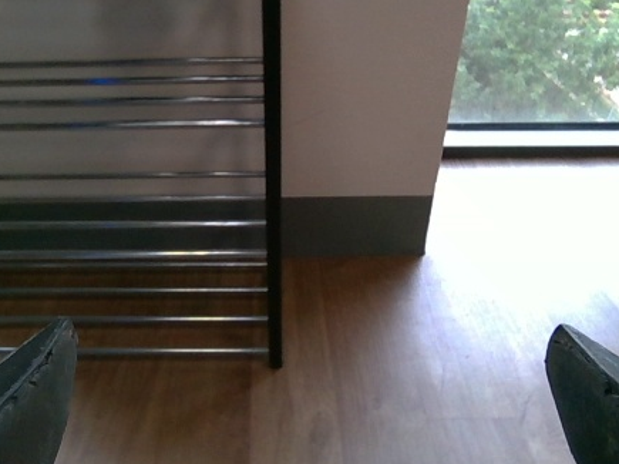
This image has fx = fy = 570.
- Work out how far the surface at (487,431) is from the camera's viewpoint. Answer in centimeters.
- ~69.2 centimeters
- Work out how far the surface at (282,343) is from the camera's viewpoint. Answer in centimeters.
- ~74.4 centimeters
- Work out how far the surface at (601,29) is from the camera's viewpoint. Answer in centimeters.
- ~114.3 centimeters
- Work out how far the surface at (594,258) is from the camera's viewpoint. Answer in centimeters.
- ~97.9 centimeters
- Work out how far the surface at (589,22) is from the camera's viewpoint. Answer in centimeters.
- ~113.3 centimeters
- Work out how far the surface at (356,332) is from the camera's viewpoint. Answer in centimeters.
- ~81.2 centimeters
